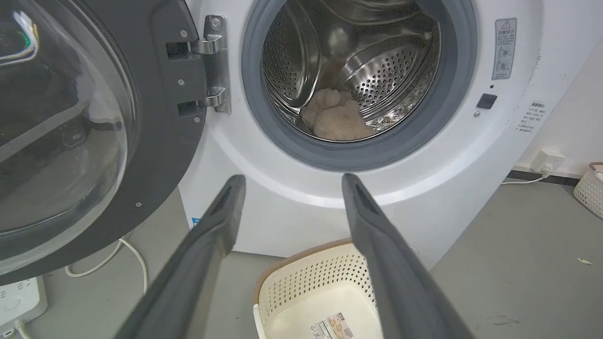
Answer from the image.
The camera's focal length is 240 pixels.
For this image, determine the depth of the spot at 167,94. I need it in inches.
Answer: Close to 11.7 inches.
Depth-wise, the spot at 265,215 or the spot at 462,170: which comes first?
Answer: Closer: the spot at 462,170
Which is closer: the spot at 358,94, the spot at 120,284?
Answer: The spot at 120,284 is nearer the lens.
Can you tell me which is farther away, the spot at 96,21 or the spot at 407,197?
Answer: The spot at 407,197 is further.
Roughly how far is the spot at 120,284 from the spot at 265,215 in the actual scene (inches)?
Answer: I get 15.1 inches.
